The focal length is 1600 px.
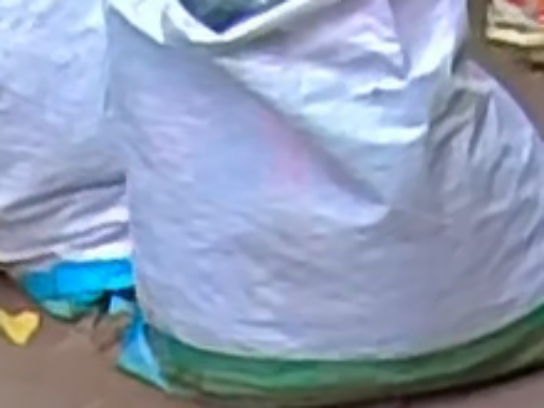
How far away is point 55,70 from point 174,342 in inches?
11.73

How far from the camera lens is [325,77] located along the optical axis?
122.4 cm

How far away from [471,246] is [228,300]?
219 millimetres

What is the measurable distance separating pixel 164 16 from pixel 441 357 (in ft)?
1.25

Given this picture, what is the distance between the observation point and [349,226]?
4.206ft

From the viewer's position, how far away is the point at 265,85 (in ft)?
4.05

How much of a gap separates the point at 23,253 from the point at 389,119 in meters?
0.61

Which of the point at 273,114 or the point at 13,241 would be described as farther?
the point at 13,241

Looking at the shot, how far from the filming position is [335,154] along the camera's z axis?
4.124 ft

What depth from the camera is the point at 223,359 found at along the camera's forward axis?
55.51 inches

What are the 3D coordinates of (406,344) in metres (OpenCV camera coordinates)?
(0.114, 0.119, 1.357)

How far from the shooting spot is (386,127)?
1237 mm

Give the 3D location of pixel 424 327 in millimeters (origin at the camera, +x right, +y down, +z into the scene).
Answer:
(128, 104, 1349)

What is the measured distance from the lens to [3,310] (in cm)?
166.3

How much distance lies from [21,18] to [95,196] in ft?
0.65

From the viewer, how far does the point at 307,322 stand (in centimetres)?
134.4

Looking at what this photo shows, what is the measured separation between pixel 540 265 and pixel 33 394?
0.50 meters

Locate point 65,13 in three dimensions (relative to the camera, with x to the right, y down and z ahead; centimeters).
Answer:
(-19.4, -18.0, 152.8)

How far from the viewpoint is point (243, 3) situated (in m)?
1.41

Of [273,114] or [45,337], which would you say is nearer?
[273,114]
